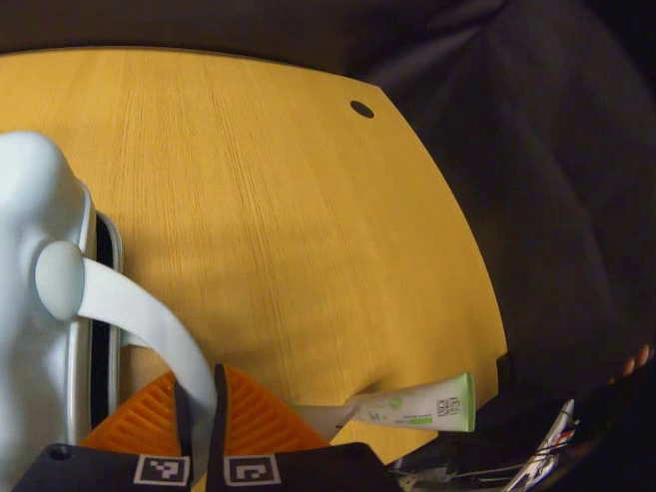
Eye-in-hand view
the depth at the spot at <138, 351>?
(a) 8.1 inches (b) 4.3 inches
a

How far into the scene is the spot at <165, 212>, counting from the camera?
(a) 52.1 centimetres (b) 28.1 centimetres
b

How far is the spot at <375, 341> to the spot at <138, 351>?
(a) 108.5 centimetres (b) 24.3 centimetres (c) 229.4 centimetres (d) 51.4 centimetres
b

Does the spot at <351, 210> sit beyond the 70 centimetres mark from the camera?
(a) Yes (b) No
b

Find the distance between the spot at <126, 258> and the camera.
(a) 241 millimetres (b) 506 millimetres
a

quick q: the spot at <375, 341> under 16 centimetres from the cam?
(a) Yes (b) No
b

